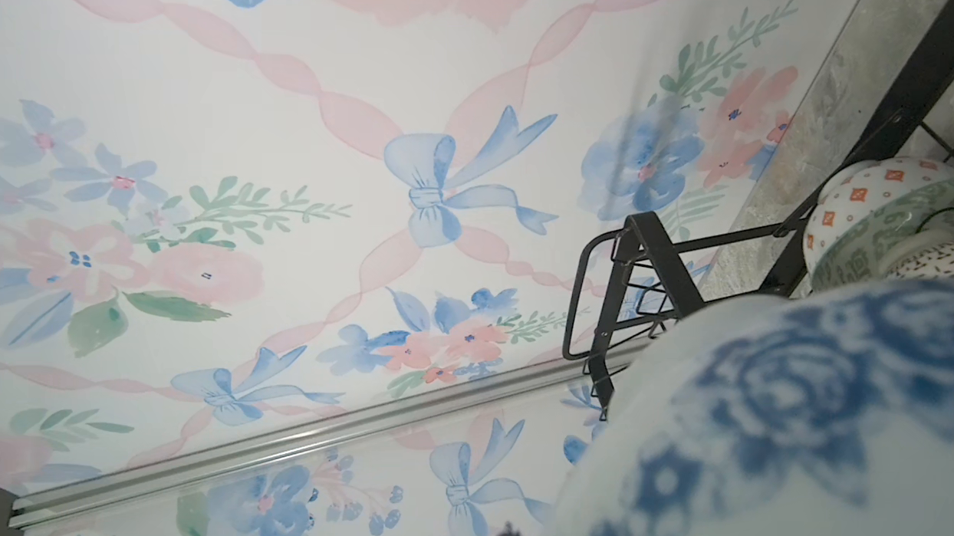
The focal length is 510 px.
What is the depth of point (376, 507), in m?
0.726
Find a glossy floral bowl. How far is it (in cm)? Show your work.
Pixel: (884, 200)
Endpoints: (862, 162), (901, 240)
Size in pixels = √((901 - 862)² + (240 - 162)²) = 87 px
Actual size ≈ 5.6 cm
Distance = focal length × actual size / size in pixels = 510 × 5.6 / 87 = 32.8 cm
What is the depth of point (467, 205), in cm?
51.5
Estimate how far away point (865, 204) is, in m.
0.325
